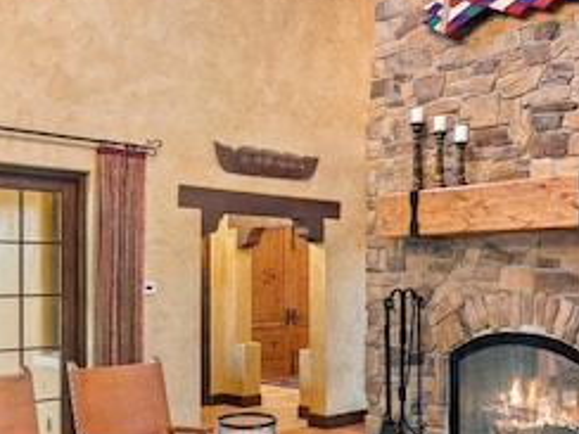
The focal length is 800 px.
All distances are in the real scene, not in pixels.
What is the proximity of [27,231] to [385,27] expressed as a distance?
2.91 m

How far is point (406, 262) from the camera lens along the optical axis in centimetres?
535

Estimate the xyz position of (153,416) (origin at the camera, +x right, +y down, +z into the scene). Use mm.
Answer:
(-762, 1131, 4536)

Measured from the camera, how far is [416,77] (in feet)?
17.8

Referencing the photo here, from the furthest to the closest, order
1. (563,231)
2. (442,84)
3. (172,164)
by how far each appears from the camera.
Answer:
(172,164) > (442,84) > (563,231)

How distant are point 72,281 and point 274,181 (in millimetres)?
2025

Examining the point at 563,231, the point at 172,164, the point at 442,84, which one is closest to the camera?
the point at 563,231

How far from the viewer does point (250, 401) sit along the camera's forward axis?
9326mm

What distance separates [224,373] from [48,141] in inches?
183

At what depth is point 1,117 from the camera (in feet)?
18.4

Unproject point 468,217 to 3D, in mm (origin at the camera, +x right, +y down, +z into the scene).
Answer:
(1060, 3, 4660)

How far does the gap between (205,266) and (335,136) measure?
3.11m

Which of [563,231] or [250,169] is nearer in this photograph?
[563,231]

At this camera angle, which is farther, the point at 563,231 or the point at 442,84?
the point at 442,84

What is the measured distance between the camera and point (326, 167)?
300 inches

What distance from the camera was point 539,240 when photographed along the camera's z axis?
4610 mm

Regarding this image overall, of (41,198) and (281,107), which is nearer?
(41,198)

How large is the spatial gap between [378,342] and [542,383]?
1.18m

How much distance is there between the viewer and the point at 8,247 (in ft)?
19.0

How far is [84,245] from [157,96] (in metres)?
1.32

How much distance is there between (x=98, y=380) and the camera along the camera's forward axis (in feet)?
14.5

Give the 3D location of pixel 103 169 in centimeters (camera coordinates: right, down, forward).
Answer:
(-134, -33, 602)

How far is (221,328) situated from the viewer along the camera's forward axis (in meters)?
9.91
